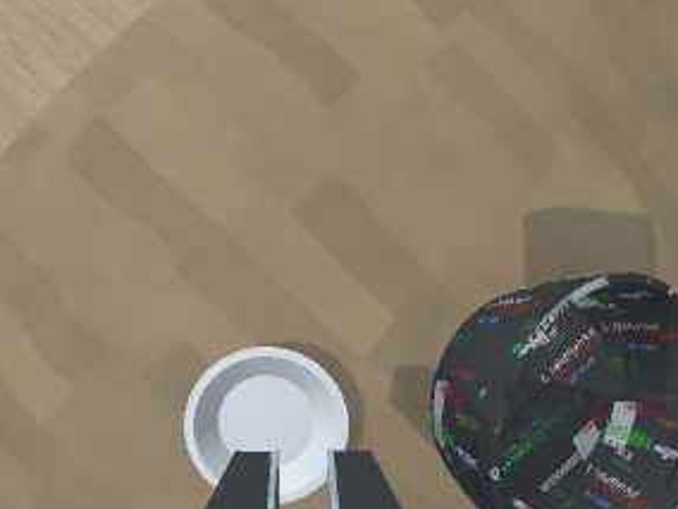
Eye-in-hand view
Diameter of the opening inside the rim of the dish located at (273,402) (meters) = 0.050
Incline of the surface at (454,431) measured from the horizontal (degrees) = 87
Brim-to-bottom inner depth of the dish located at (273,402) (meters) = 0.009
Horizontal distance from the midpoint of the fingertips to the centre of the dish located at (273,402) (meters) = 0.011
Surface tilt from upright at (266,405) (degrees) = 90
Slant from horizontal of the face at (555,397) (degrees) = 0
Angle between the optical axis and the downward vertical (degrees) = 10
